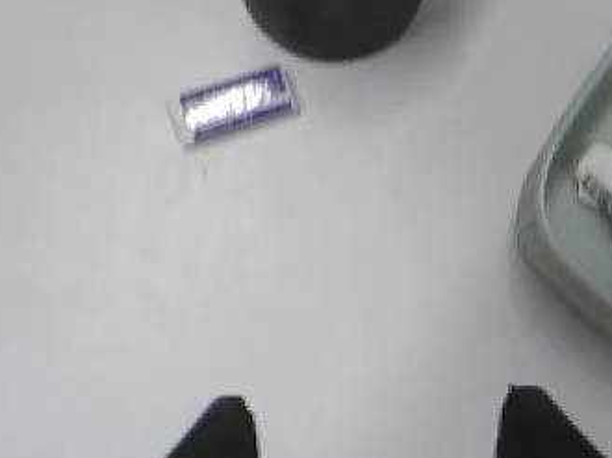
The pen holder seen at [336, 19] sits 334 mm from the camera.
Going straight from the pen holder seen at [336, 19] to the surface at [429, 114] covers 65 mm.
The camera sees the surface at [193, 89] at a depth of 376 mm.
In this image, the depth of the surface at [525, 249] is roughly 353 mm.
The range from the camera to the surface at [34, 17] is 377 mm.
